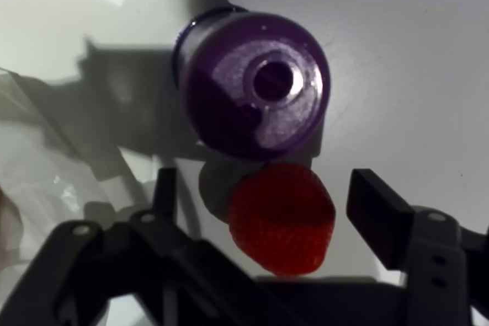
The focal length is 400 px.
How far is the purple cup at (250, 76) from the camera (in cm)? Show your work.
True span ≈ 4.3 cm
Opposite edges: (233, 156), (264, 13)
Span in the image = √((264 − 233)² + (156 − 13)²) = 146 px
Distance = focal length × true span ÷ span in the image = 400 × 4.3 ÷ 146 = 11.8 cm
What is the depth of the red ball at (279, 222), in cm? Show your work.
True span ≈ 4.4 cm
Opposite edges: (265, 268), (297, 164)
Span in the image = √((297 − 265)² + (268 − 164)²) = 109 px
Distance = focal length × true span ÷ span in the image = 400 × 4.4 ÷ 109 = 16.1 cm
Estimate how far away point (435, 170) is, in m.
0.200
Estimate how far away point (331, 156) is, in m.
0.192
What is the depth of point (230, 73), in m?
0.114
